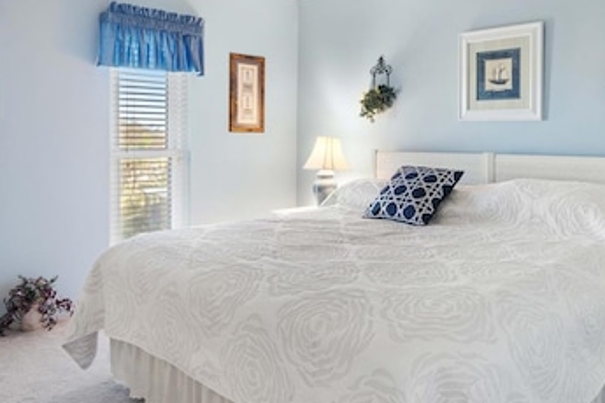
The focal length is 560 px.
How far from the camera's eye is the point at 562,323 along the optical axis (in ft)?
5.99

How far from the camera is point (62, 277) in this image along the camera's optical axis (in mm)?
4260

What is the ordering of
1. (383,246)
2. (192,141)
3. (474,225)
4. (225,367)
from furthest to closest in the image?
(192,141)
(474,225)
(383,246)
(225,367)

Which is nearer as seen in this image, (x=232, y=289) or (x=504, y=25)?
(x=232, y=289)

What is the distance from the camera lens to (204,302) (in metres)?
2.22

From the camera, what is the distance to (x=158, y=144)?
4631 millimetres

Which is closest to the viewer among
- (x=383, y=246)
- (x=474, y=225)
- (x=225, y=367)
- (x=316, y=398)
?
(x=316, y=398)

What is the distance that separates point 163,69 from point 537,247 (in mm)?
3154

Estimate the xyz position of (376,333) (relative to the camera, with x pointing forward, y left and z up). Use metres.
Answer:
(1.66, -0.22, -0.38)

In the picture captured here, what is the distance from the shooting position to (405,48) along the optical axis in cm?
428

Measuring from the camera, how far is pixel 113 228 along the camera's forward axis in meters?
4.50

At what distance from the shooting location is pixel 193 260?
8.14 ft

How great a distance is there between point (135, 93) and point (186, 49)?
522 mm

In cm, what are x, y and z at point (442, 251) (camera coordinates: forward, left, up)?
(245, -63, -22)

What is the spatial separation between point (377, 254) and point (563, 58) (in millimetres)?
1936

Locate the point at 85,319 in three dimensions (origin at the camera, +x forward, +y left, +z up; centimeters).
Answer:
(296, 104, -56)

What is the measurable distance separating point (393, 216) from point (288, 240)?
2.76 ft

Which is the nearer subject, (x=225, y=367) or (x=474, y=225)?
(x=225, y=367)

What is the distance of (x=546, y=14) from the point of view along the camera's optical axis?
3339 mm

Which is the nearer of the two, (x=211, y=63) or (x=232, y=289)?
(x=232, y=289)

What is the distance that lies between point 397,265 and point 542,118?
1.87m

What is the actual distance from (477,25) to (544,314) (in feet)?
8.48

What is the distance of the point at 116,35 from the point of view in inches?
164
